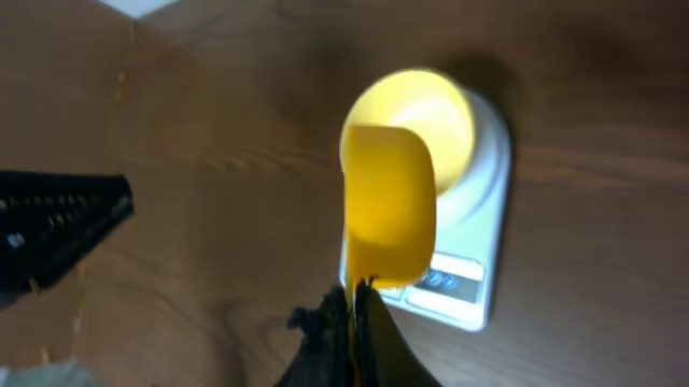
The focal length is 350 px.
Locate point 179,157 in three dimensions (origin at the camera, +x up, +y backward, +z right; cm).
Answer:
(6.2, -63.3, -29.4)

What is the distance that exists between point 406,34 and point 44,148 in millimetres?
774

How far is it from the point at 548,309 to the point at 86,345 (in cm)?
89.2

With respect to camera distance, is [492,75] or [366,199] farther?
[492,75]

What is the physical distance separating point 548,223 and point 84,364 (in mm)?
924

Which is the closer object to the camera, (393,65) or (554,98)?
(554,98)

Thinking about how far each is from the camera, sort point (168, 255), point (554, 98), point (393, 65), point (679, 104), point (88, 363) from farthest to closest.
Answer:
point (88, 363)
point (168, 255)
point (393, 65)
point (554, 98)
point (679, 104)

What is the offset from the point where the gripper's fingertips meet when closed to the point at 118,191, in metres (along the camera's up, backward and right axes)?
(0.035, -0.135, -0.147)

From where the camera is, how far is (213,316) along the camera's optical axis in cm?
52.1

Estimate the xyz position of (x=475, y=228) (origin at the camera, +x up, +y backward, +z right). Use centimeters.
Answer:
(-3.2, -30.3, 11.6)

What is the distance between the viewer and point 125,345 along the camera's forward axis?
658mm

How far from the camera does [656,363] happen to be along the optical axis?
24.4cm

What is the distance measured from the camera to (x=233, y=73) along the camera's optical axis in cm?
57.4

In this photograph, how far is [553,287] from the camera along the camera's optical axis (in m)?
0.283

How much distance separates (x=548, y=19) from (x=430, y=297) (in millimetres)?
275

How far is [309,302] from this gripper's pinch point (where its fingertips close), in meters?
0.345

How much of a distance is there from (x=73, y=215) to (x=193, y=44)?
0.541 metres

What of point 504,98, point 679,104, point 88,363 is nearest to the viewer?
point 679,104

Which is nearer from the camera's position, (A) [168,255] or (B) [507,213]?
(B) [507,213]

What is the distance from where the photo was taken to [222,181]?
0.552 metres

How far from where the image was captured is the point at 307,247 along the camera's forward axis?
43.5cm

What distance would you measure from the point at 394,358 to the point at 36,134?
920 mm

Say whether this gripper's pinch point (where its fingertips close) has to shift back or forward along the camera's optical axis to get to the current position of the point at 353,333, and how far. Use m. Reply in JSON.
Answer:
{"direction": "back", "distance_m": 0.020}

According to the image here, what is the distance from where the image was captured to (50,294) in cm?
75.9

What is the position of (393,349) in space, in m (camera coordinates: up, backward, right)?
(-0.030, -0.066, 0.010)

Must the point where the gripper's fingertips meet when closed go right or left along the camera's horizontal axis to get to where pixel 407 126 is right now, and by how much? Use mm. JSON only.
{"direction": "right", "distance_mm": 61}

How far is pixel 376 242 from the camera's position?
105 millimetres
